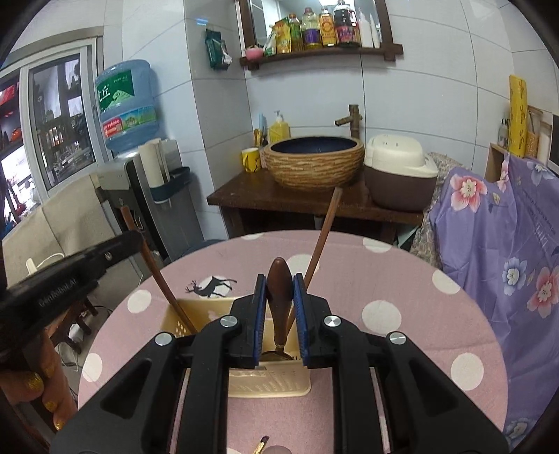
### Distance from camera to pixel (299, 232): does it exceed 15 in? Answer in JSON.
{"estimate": true}

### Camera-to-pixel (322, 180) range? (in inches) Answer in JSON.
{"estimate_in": 26.7}

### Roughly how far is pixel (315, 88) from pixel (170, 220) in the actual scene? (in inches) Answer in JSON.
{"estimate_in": 35.6}

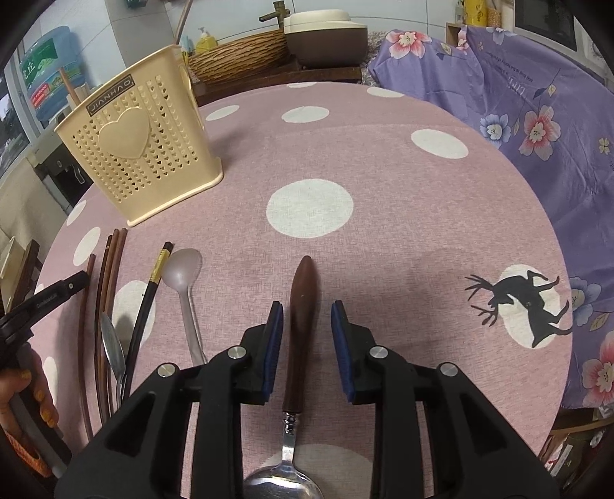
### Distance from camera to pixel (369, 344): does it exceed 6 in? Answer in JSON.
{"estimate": false}

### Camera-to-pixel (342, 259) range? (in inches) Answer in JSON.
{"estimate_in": 6.2}

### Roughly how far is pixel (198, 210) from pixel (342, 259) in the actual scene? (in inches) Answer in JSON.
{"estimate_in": 5.9}

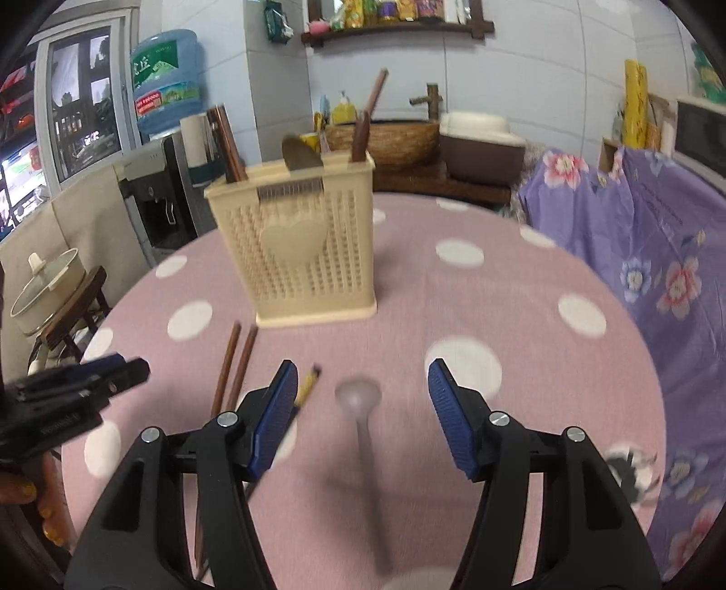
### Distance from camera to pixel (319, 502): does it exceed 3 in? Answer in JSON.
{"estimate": true}

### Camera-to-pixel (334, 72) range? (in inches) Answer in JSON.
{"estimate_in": 36.0}

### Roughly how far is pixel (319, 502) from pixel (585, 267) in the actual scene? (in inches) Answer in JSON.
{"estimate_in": 18.0}

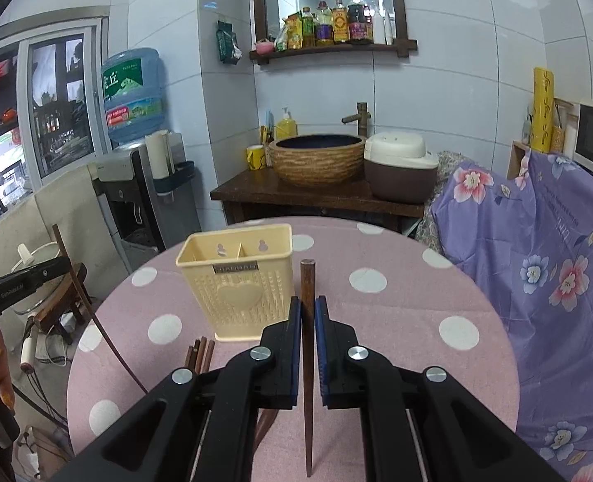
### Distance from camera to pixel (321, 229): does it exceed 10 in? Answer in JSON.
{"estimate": true}

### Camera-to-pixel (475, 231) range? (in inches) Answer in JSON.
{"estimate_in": 23.7}

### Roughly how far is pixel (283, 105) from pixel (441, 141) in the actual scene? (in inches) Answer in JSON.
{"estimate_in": 30.5}

